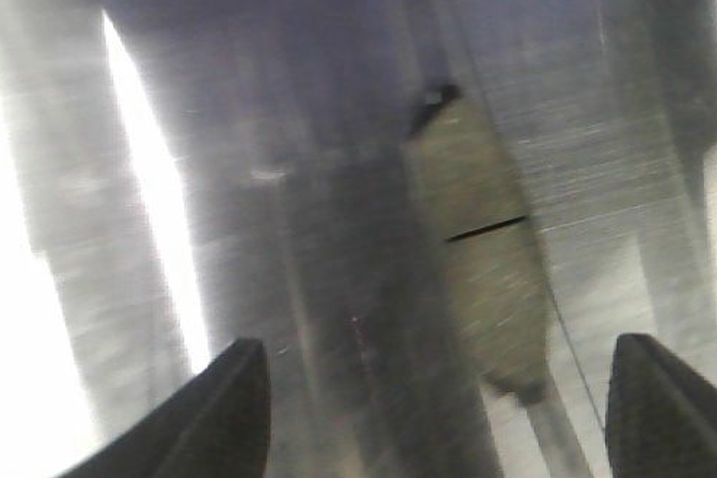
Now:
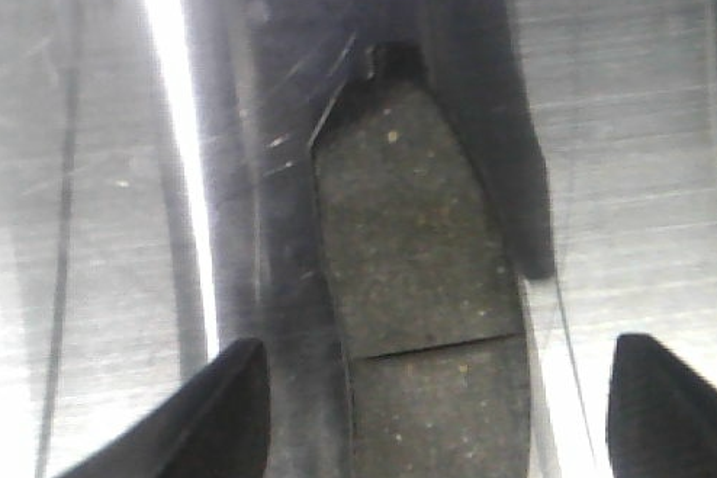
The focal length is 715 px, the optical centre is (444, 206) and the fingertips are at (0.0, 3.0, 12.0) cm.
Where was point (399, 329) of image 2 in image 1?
[465, 219]
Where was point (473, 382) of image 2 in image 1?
[509, 243]
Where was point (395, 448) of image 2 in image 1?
[471, 286]
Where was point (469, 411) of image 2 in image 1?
[508, 260]
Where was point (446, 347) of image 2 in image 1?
[491, 227]
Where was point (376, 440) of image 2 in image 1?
[460, 283]
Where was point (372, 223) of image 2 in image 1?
[446, 164]
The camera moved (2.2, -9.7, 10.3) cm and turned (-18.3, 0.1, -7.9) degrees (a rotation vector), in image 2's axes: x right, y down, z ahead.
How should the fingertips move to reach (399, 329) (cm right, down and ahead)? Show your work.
In image 1: (465, 219)
Lens distortion: small
Without the rotation = (465, 219) rotated by (18.3, -0.1, 7.9) degrees = (479, -12)
Disparity in y = -12 - 329 = -341 px
Pixels from centre = -12 - 206 = -218 px
Depth = (focal length * move down - pixels from centre * move ahead) / disparity = (715 * (-9.7) - (-218) * 10.3) / (-341) = (-6935.5 - (-2245.4)) / (-341) = -4690.1 / (-341) = 13.8 cm
Right of the camera = (x - centre x) * depth / focal length = (399 - 444) * 13.8 / 715 = -0.9 cm
Down from the camera = (y - centre y) * depth / focal length = (329 - 206) * 13.8 / 715 = 2.4 cm
Offset = (right, down, depth) - fingertips = (-0.9, 2.4, 13.8) - (0.0, 3.0, 12.0) = (-0.9, -0.6, 1.8) cm
Between the fingers? no
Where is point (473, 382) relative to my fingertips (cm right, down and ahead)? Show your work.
In image 1: (509, 243)
Lens distortion: small
Without the rotation = (509, 243) rotated by (18.3, -0.1, 7.9) degrees = (520, 20)
Disparity in y = 20 - 382 = -362 px
Pixels from centre = 20 - 206 = -186 px
Depth = (focal length * move down - pixels from centre * move ahead) / disparity = (715 * (-9.7) - (-186) * 10.3) / (-362) = (-6935.5 - (-1915.8)) / (-362) = -5019.7 / (-362) = 13.9 cm
Right of the camera = (x - centre x) * depth / focal length = (473 - 444) * 13.9 / 715 = 0.6 cm
Down from the camera = (y - centre y) * depth / focal length = (382 - 206) * 13.9 / 715 = 3.4 cm
Offset = (right, down, depth) - fingertips = (0.6, 3.4, 13.9) - (0.0, 3.0, 12.0) = (0.6, 0.4, 1.9) cm
Between the fingers? no
